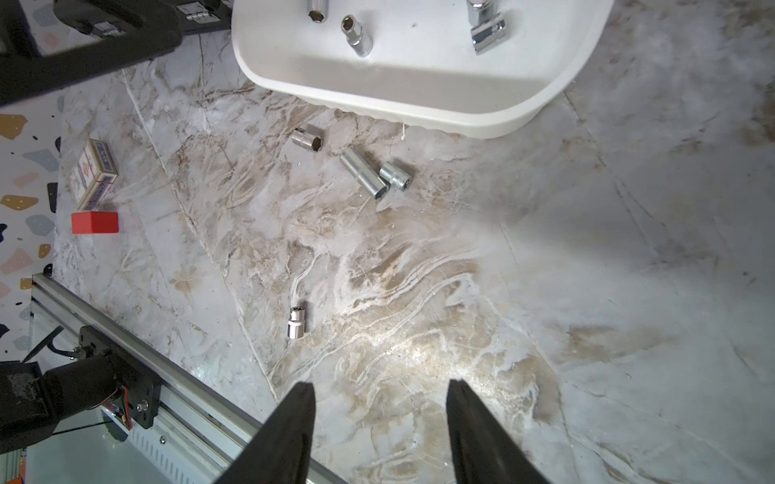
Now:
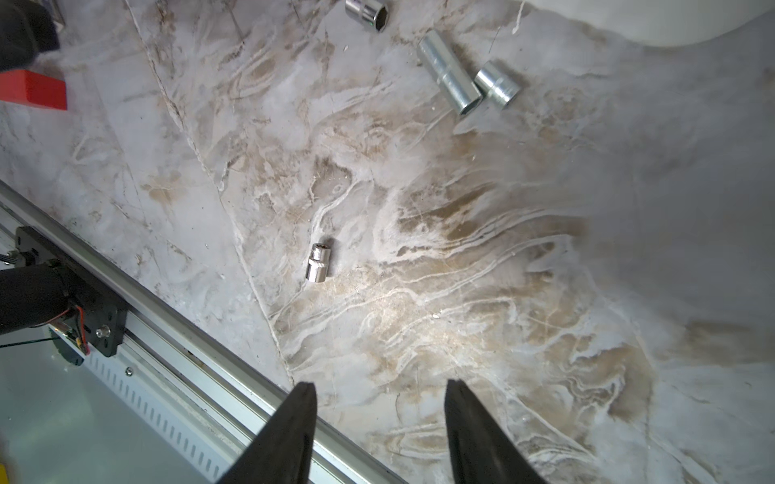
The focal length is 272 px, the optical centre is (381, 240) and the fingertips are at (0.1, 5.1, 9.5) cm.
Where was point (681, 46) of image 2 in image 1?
[506, 134]
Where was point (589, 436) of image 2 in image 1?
[524, 442]
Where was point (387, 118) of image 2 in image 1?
[332, 207]
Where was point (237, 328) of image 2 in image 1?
[244, 387]
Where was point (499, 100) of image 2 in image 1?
[398, 186]
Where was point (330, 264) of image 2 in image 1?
[306, 322]
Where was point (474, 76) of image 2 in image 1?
[379, 172]
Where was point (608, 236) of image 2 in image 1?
[495, 270]
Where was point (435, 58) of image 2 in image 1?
[351, 164]
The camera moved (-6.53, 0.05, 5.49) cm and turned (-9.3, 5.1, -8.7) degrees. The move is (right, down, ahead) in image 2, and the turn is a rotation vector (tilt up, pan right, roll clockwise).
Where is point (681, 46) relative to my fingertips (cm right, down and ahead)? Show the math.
Same point in image 1: (506, 134)
Lens distortion: small
Corrected for the turn = (506, 134) rotated by (9.3, -5.1, 8.7) degrees = (504, 105)
Disparity in x = 504 - 681 = -177 px
Pixels from centre = 504 - 381 = 123 px
Depth = (focal length * move right - pixels from centre * move ahead) / disparity = (272 * (-6.53) - 123 * 5.49) / (-177) = (-1776.16 - 675.27) / (-177) = -2451.43 / (-177) = 13.8 cm
Right of the camera: about 15.3 cm
Down from the camera: about -9.1 cm
Offset = (right, down, depth) - fingertips = (15.3, -9.1, 13.8) - (0.1, 5.1, 9.5) = (15.2, -14.2, 4.3) cm
If I closed now, would that point be between the fingertips? no
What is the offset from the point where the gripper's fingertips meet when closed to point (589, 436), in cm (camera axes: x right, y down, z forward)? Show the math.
Same point in image 1: (524, 442)
Lens distortion: small
Corrected for the turn = (524, 442) rotated by (9.3, -5.1, 8.7) degrees = (458, 390)
Disparity in x = 458 - 589 = -131 px
Pixels from centre = 458 - 381 = 77 px
Depth = (focal length * move right - pixels from centre * move ahead) / disparity = (272 * (-6.53) - 77 * 5.49) / (-131) = (-1776.16 - 422.73) / (-131) = -2198.89 / (-131) = 16.8 cm
Right of the camera: about 12.9 cm
Down from the camera: about 11.3 cm
Offset = (right, down, depth) - fingertips = (12.9, 11.3, 16.8) - (0.1, 5.1, 9.5) = (12.8, 6.2, 7.3) cm
If I closed now, would that point be between the fingertips? no
